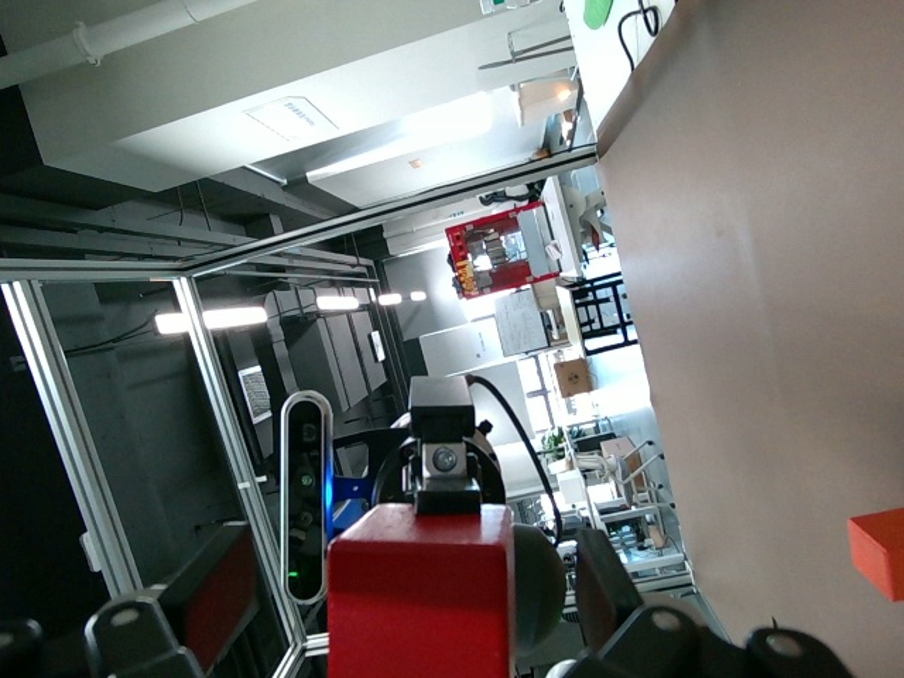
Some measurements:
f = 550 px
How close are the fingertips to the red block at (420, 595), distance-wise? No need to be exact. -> 2 cm
